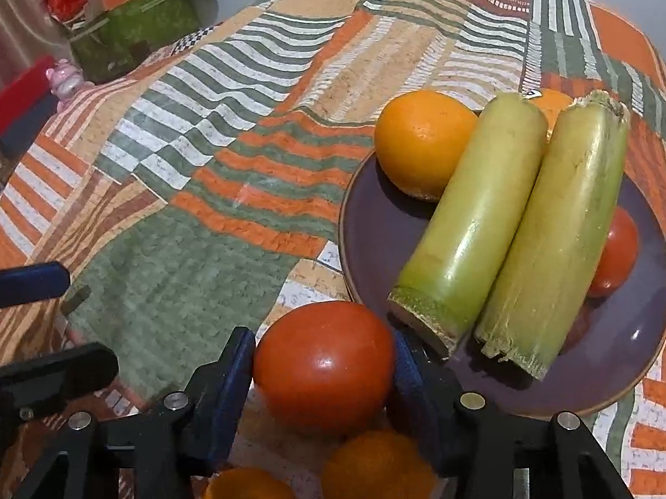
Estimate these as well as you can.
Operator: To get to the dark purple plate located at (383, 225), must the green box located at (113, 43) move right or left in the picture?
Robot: right
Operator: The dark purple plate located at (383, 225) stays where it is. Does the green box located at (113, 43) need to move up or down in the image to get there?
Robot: down
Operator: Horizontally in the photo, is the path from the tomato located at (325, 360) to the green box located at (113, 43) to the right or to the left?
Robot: left
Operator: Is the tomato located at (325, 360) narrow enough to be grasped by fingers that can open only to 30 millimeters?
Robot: no
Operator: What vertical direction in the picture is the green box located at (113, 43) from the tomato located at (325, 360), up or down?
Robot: up
